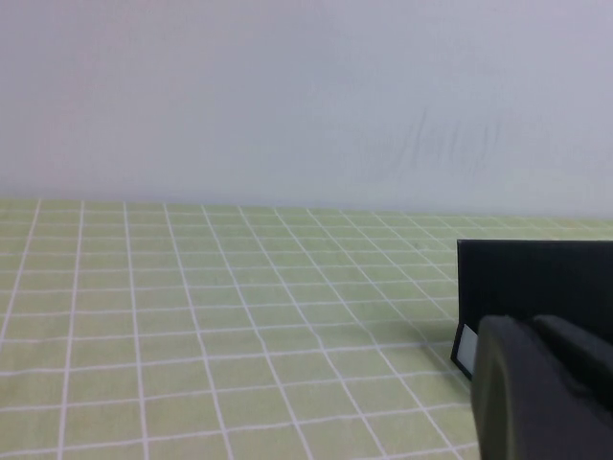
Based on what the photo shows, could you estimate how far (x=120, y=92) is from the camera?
0.727 meters

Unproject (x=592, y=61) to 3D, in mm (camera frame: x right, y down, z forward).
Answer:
(446, -271, 898)

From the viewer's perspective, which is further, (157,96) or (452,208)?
(452,208)

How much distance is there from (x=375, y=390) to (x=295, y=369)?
0.065 metres

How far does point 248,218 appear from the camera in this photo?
0.779 metres

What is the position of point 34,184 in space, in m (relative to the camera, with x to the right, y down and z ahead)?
(-0.343, -0.068, 0.745)

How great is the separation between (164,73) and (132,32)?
0.059 meters

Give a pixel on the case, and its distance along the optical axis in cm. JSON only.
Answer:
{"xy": [536, 278], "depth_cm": 47.0}

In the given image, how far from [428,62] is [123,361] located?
0.601 metres

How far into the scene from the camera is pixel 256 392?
1.409 feet

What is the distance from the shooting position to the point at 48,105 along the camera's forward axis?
708 mm

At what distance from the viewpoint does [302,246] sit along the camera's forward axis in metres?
0.708

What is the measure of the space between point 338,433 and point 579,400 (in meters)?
0.340

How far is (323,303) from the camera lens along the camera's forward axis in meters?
0.574

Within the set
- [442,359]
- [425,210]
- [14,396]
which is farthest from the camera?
[425,210]

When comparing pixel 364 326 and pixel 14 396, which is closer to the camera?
pixel 14 396

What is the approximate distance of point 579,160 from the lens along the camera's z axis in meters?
0.970

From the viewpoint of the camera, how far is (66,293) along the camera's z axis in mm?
533
